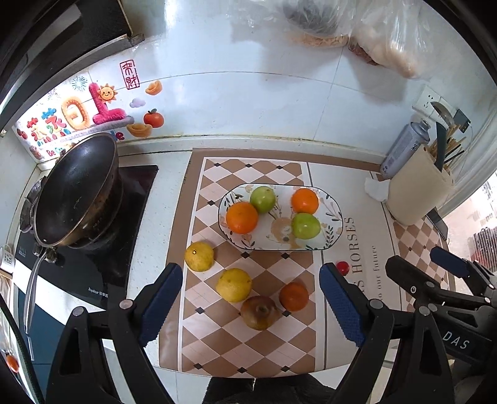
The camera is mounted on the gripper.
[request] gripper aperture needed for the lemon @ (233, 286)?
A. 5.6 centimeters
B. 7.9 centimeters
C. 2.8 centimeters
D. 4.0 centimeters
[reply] A.
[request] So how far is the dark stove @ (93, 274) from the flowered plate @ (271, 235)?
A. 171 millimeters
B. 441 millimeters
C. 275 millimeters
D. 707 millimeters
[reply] B.
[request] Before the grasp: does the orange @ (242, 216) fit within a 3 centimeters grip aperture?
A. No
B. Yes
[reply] A.
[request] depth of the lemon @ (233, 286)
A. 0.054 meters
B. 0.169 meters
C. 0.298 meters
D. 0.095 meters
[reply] C.
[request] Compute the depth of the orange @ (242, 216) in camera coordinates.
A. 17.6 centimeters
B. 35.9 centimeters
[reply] B.
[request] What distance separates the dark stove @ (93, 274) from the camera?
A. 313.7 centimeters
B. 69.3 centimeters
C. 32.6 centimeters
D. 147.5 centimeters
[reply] C.
